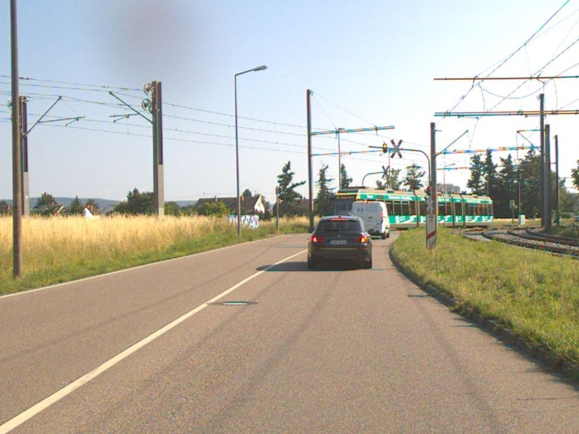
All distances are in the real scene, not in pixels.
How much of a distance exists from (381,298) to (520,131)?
53.9m

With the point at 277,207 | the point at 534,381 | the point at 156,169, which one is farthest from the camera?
the point at 277,207

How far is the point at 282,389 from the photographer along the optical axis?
847 cm

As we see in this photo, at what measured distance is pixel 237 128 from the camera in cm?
5154

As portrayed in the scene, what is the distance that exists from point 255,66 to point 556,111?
51.4 ft

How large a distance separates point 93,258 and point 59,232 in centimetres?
444

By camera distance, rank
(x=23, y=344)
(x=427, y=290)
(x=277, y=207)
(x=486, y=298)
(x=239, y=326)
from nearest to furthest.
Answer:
(x=23, y=344), (x=239, y=326), (x=486, y=298), (x=427, y=290), (x=277, y=207)

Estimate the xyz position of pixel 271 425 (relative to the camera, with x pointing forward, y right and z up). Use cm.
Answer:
(713, -14, -146)

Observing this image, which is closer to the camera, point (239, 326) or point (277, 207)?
point (239, 326)

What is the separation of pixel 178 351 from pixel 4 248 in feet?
51.1

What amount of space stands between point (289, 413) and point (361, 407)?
2.20 ft

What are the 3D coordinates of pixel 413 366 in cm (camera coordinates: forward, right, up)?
(985, 126, -145)

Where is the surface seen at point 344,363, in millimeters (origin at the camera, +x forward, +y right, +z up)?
(10000, 569, -1438)

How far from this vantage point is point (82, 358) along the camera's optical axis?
10610 millimetres

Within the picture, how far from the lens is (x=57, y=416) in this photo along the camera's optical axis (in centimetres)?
751

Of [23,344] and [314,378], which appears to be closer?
[314,378]

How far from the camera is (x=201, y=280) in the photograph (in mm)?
22415

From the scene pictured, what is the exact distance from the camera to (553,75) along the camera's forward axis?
47.5m

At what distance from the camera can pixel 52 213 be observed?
41.4 meters

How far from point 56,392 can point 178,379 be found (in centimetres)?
118

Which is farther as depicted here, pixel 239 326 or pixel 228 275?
pixel 228 275

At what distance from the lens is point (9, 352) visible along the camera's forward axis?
10999 mm

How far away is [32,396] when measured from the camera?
826 centimetres
